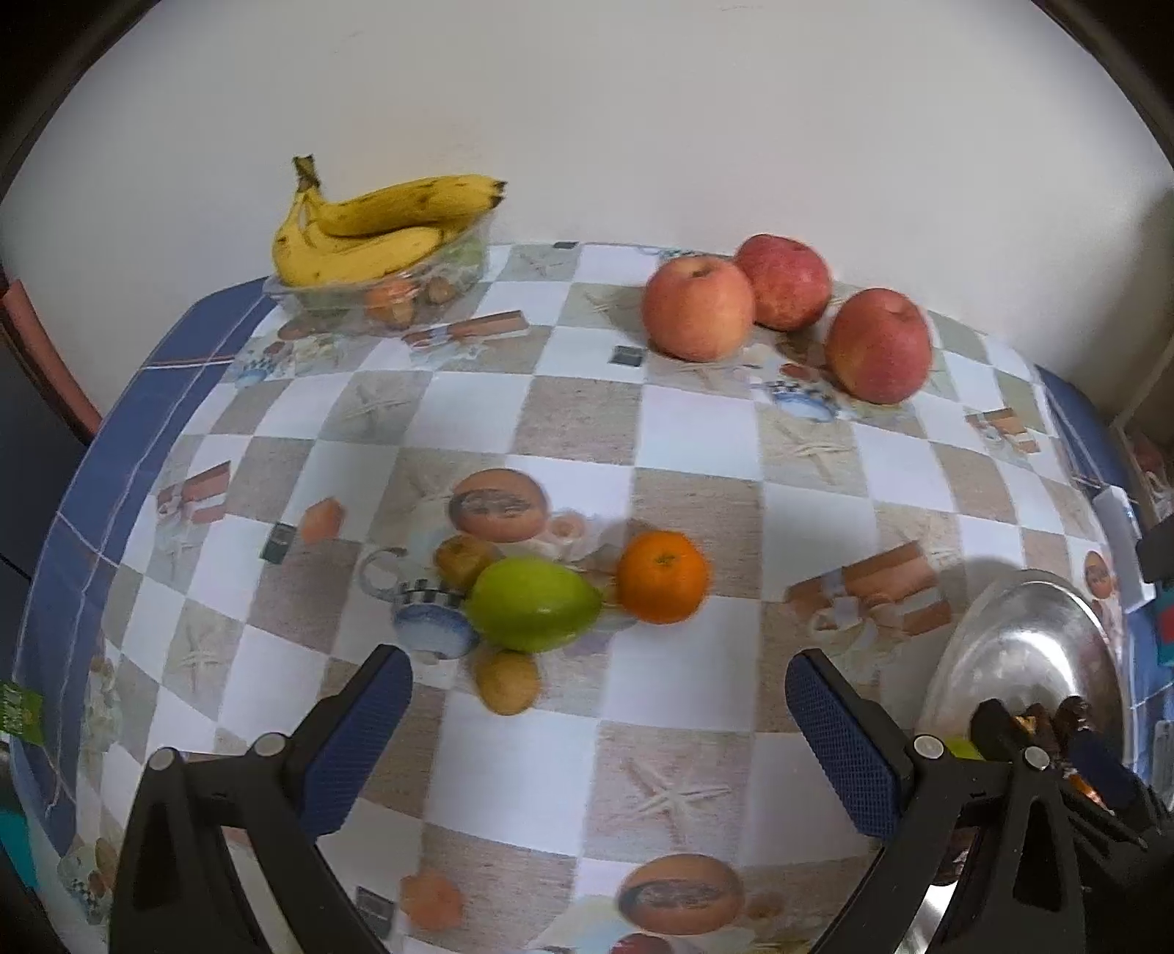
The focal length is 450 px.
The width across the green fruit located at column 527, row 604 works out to 4.6 cm.
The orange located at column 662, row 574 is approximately 3.7 cm in width.
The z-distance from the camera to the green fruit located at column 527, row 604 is 16.7 cm.
